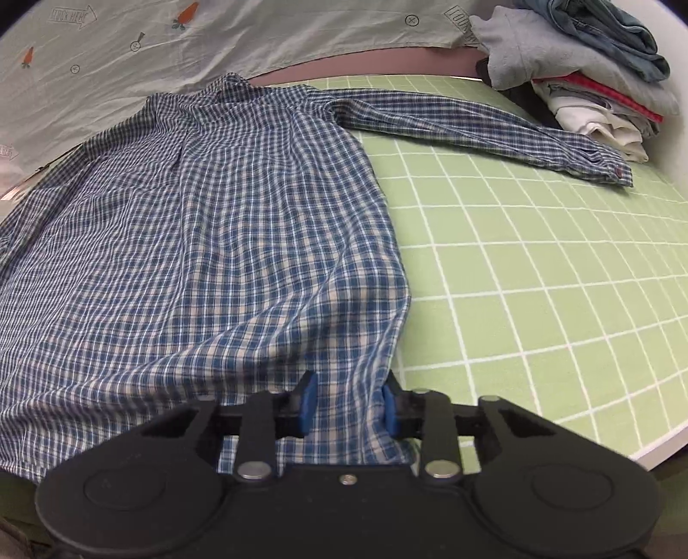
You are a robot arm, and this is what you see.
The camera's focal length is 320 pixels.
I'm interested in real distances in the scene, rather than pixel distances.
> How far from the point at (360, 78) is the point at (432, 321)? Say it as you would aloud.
five hundred forty-four millimetres
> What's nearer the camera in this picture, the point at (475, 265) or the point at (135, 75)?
the point at (475, 265)
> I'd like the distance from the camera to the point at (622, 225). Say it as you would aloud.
two hundred forty-five millimetres
